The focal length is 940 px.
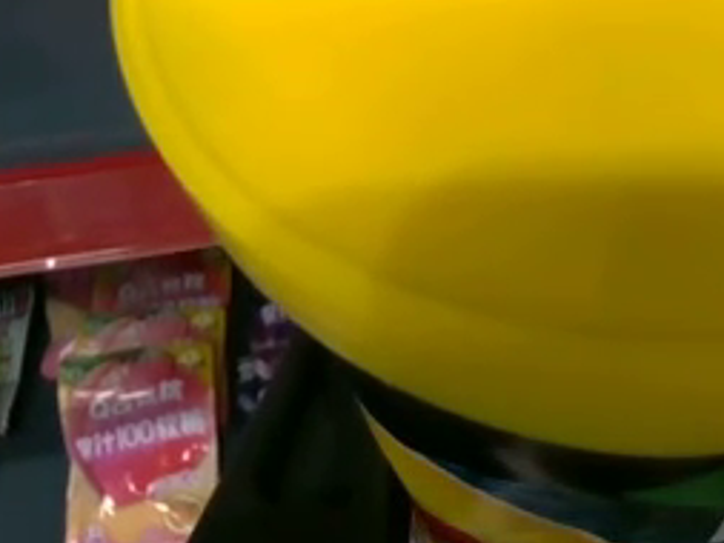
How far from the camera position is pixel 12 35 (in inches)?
15.26

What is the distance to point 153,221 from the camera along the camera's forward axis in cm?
34.1

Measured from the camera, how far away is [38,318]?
795 millimetres

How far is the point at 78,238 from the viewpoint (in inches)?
13.54

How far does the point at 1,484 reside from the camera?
72.2 cm

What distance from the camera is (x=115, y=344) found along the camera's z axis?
739 mm

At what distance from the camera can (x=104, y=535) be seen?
680 mm

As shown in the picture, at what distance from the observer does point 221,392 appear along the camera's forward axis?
720 millimetres

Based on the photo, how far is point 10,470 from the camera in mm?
728
